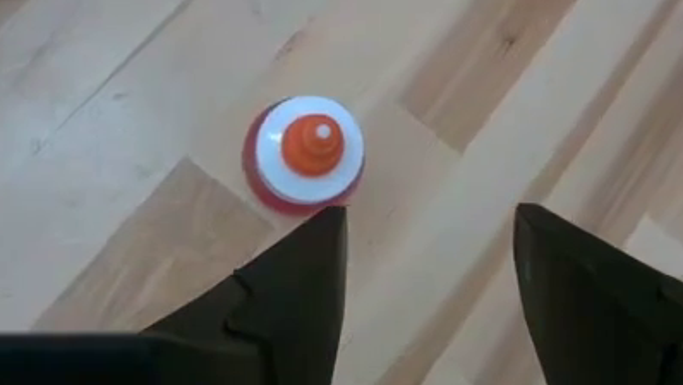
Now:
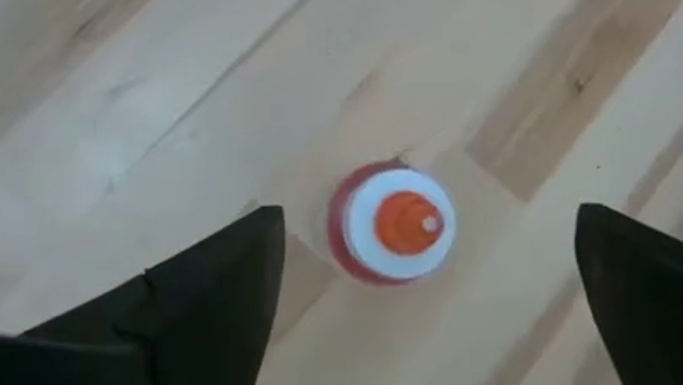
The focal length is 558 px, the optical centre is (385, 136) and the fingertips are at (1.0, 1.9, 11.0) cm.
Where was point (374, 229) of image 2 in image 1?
[279, 153]
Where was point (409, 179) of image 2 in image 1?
[312, 105]
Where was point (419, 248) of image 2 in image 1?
[322, 167]
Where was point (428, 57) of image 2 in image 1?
[357, 13]
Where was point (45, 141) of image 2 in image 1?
out of view
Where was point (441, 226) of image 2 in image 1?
[341, 140]
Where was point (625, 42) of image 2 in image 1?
out of view
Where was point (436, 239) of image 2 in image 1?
[339, 156]
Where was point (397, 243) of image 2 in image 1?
[302, 165]
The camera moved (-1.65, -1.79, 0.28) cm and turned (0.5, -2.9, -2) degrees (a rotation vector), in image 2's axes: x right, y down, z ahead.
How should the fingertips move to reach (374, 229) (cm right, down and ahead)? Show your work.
Same point in image 1: (279, 153)
Lens distortion: small
Corrected for the turn = (279, 153) rotated by (-0.5, 2.9, 2) degrees = (307, 155)
Disparity in y = 155 − 229 = -74 px
Pixels from centre = 155 − 136 = 19 px
Depth = (focal length × move down − pixels from centre × move ahead) ÷ disparity = (558 × (-1.79) − 19 × 0.28) ÷ (-74) = (-998.82 − 5.32) ÷ (-74) = -1004.14 ÷ (-74) = 13.6 cm
Right of the camera = (x − centre x) × depth ÷ focal length = (374 − 385) × 13.6 ÷ 558 = -0.3 cm
Down from the camera = (y − centre y) × depth ÷ focal length = (229 − 136) × 13.6 ÷ 558 = 2.3 cm
From the fingertips = (right, down, depth) − fingertips = (-0.3, 2.3, 13.6) − (1.0, 1.9, 11.0) = (-1.3, 0.4, 2.6) cm
If I closed now, would that point be between the fingertips? no
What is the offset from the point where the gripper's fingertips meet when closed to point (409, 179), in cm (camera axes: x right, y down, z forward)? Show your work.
Same point in image 1: (312, 105)
Lens distortion: small
Corrected for the turn = (312, 105) rotated by (-0.5, 2.9, 2) degrees = (342, 108)
Disparity in y = 108 − 179 = -71 px
Pixels from centre = 108 − 136 = -28 px
Depth = (focal length × move down − pixels from centre × move ahead) ÷ disparity = (558 × (-1.79) − (-28) × 0.28) ÷ (-71) = (-998.82 − (-7.84)) ÷ (-71) = -990.98 ÷ (-71) = 14.0 cm
Right of the camera = (x − centre x) × depth ÷ focal length = (409 − 385) × 14.0 ÷ 558 = 0.6 cm
Down from the camera = (y − centre y) × depth ÷ focal length = (179 − 136) × 14.0 ÷ 558 = 1.1 cm
From the fingertips = (right, down, depth) − fingertips = (0.6, 1.1, 14.0) − (1.0, 1.9, 11.0) = (-0.4, -0.8, 3.0) cm
If I closed now, would that point be between the fingertips? no
